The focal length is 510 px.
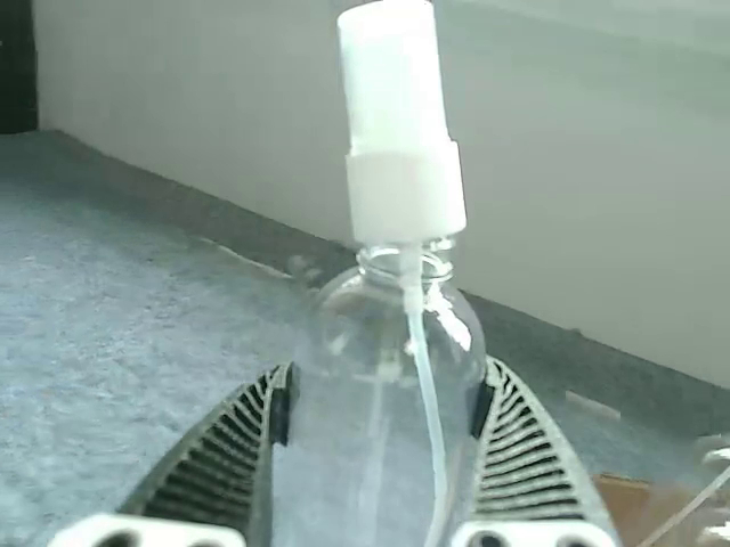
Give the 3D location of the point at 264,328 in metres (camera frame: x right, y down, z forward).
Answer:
(-0.085, 0.041, 0.382)

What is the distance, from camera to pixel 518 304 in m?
0.478

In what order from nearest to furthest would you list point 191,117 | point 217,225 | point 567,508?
point 567,508 < point 217,225 < point 191,117

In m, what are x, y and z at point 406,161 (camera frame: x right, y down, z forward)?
(0.005, -0.019, 0.088)

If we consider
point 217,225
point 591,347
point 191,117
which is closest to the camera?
point 591,347

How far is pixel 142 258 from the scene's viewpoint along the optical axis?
43.8cm

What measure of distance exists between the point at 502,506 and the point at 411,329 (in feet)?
0.110

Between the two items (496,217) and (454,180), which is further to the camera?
(496,217)

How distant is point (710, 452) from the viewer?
0.687ft

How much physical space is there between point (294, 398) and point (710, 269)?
1.305 ft

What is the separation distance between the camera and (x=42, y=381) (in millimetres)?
295

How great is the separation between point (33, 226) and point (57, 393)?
0.758 ft

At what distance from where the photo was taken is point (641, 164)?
0.396 m

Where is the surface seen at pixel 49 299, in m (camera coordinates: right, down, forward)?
(-0.232, 0.018, 0.364)

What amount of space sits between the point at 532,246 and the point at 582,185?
0.067 m

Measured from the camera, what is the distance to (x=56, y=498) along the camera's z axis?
0.768 ft

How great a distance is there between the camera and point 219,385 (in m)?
0.319

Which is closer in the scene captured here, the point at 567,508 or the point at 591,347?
the point at 567,508

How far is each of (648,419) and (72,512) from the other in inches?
14.13

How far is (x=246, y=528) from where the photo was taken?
7.7 centimetres

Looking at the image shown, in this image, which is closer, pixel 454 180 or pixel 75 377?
pixel 454 180

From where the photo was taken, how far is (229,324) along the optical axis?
378 millimetres

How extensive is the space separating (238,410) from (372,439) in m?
0.027
